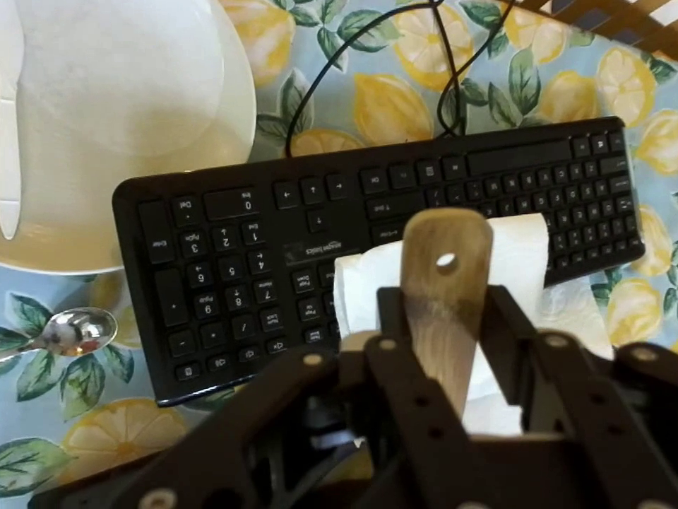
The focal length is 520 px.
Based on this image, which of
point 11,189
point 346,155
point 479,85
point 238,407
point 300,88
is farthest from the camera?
point 479,85

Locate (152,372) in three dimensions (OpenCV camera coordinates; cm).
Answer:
(-10.9, 6.9, 30.6)

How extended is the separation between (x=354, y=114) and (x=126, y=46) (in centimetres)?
16.4

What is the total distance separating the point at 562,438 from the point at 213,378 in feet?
0.843

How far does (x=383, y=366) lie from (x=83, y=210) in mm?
274

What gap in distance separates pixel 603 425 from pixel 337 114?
341 millimetres

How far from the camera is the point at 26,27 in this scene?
317 mm

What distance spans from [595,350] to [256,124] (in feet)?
1.169

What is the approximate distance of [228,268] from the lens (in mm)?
321

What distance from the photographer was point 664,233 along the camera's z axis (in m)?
0.530

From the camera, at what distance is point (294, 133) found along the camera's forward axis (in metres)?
0.384

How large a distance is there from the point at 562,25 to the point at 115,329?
46.4cm

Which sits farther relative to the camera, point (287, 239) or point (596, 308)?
point (596, 308)

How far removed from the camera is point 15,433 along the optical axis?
31.7 centimetres

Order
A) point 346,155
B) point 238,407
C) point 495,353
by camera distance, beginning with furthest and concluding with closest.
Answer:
point 346,155 > point 495,353 > point 238,407

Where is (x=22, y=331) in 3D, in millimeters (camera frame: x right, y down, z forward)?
(-192, 47, 320)

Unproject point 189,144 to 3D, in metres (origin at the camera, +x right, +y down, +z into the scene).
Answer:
(-0.100, -0.073, 0.349)

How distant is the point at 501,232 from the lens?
1.251 feet

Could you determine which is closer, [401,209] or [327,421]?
[327,421]

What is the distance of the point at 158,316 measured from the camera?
12.05 inches

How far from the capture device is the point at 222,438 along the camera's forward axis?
0.094m

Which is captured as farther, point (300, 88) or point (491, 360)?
point (300, 88)

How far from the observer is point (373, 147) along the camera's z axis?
370 mm
